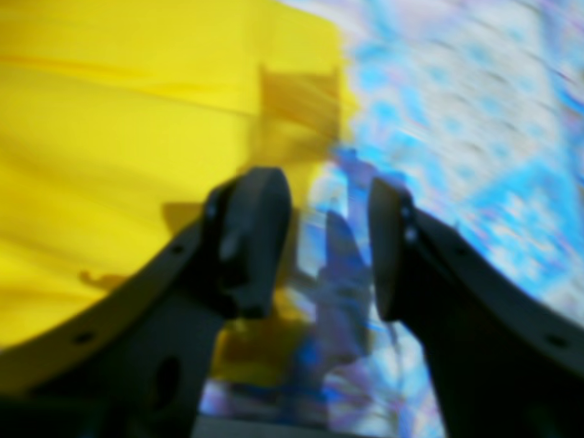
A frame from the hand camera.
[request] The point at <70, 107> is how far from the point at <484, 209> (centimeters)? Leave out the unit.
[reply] 22.0
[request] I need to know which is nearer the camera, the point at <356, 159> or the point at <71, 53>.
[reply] point at <71, 53>
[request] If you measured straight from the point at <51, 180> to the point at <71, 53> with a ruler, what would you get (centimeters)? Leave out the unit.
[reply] 5.2
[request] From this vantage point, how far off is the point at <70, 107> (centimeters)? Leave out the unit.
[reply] 14.4
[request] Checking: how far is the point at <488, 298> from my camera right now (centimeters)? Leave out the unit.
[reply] 6.2
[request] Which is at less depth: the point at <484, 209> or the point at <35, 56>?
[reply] point at <35, 56>
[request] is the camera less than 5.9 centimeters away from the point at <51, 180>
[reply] No
